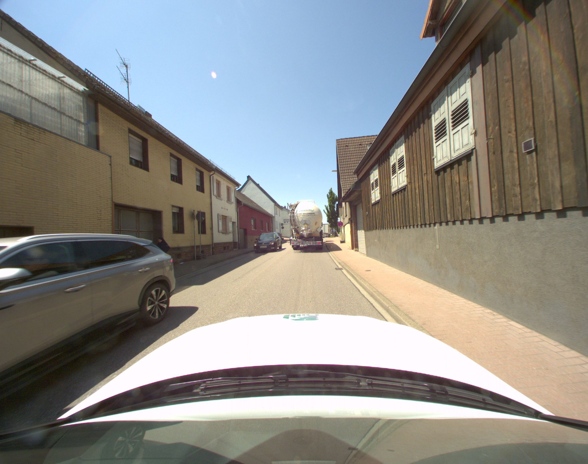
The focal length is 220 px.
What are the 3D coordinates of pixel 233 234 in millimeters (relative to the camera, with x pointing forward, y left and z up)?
(20978, 6129, -353)

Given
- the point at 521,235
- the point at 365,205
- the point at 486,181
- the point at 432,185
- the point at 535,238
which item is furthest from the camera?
the point at 365,205

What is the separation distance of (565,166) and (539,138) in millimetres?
442

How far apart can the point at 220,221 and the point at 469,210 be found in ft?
53.8

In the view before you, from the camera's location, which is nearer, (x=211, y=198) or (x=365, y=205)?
(x=365, y=205)

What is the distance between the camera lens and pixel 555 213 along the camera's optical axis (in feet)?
8.01

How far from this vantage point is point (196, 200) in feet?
45.3

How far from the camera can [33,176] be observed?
5509 millimetres

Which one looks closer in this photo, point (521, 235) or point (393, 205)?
point (521, 235)

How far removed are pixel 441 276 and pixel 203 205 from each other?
14.0 metres

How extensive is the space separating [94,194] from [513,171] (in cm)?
1026

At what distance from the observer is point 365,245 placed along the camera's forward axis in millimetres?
11312

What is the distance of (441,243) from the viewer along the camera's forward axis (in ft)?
15.1

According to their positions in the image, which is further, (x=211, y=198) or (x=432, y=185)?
(x=211, y=198)

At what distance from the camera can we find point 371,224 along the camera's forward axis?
987 cm

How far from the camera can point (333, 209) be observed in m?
44.8

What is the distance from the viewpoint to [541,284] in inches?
103

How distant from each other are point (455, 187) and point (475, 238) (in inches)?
38.5

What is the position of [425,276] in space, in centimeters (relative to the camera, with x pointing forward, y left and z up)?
(540, -312, -110)

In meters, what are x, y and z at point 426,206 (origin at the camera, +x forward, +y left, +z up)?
(5.03, -2.93, 0.55)

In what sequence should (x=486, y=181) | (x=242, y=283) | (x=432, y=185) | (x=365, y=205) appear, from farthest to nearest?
1. (x=365, y=205)
2. (x=242, y=283)
3. (x=432, y=185)
4. (x=486, y=181)

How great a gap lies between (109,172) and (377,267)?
9873mm

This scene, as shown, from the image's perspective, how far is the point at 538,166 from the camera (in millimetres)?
2535
